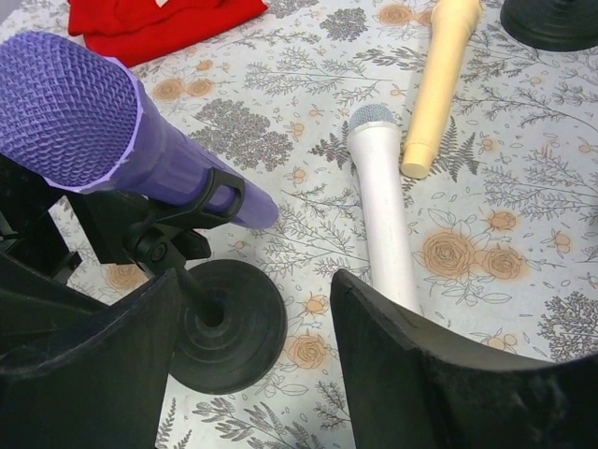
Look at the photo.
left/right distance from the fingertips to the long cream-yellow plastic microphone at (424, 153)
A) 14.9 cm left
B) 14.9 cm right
B)
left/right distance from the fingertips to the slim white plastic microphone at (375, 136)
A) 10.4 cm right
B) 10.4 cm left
A)
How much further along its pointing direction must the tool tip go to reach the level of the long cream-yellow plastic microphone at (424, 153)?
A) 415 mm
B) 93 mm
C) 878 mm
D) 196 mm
D)
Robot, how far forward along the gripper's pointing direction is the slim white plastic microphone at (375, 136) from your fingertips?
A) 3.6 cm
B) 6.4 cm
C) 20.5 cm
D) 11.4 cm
C)
